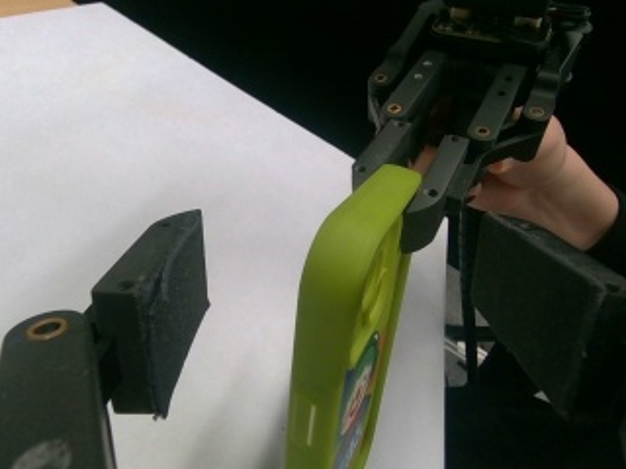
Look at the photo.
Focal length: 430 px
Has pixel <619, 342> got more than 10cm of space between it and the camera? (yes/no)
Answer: no
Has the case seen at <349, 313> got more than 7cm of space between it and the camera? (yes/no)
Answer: yes
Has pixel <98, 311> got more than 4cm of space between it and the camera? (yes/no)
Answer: yes
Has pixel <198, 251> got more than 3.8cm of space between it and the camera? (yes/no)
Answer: yes
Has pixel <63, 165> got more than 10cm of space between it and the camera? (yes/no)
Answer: yes
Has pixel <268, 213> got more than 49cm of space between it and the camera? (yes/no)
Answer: no
